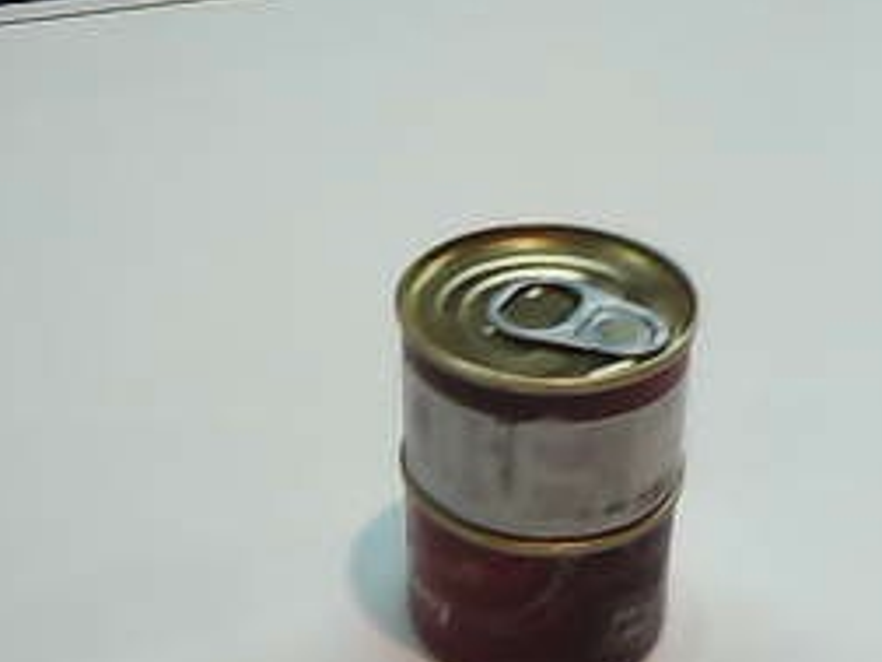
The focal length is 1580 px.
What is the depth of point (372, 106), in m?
0.52
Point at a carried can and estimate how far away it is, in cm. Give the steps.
Location: (547, 331)
Endpoints: (404, 457), (680, 457)
Size in the image = 680 − 404 = 276 px
Physical size ≈ 5.0 cm
Depth = focal length × physical size ÷ size in the image = 1580 × 5.0 ÷ 276 = 28.6 cm
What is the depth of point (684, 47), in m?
0.56
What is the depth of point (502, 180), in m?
0.47
